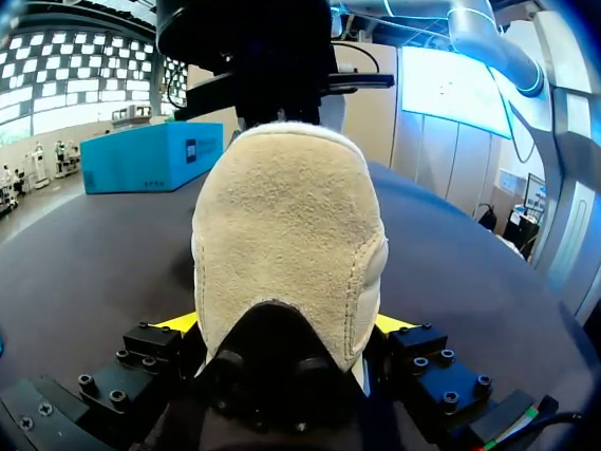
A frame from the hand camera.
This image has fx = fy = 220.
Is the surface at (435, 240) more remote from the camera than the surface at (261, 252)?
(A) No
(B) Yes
B
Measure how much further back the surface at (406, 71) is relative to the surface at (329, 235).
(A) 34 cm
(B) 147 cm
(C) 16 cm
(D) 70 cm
B
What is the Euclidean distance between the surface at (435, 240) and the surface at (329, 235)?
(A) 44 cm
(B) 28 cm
B
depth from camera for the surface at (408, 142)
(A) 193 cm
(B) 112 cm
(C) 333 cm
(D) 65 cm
A
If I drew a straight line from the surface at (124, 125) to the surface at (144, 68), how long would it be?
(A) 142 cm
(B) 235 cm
B
